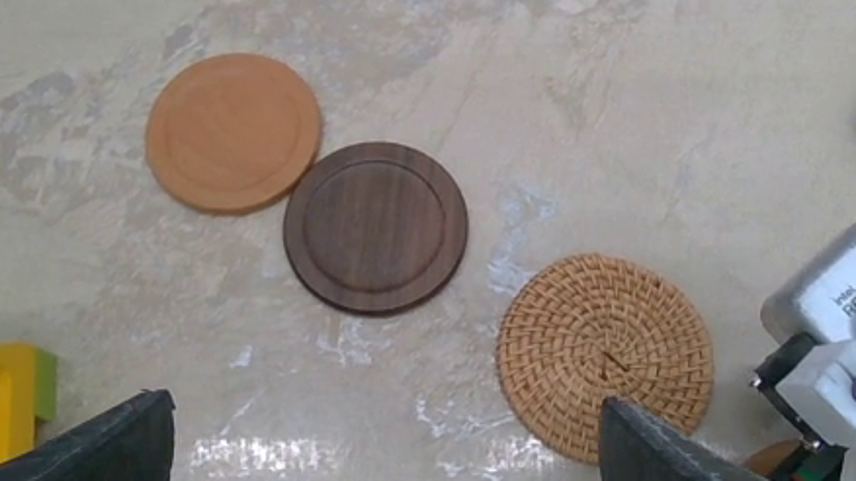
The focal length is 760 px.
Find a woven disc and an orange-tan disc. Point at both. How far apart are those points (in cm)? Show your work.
Woven disc: pixel (599, 329), depth ≈ 35.4 cm
Orange-tan disc: pixel (233, 130), depth ≈ 38.7 cm
Gap across the image ≈ 20.4 cm
Depth gap = 38.7 - 35.4 = 3.3 cm
Total distance = sqrt(gap across the image^2 + depth gap^2) = sqrt(20.4^2 + 3.3^2) = 20.7 cm
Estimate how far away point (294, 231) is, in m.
0.370
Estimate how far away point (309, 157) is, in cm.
38.2
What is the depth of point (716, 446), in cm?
34.3
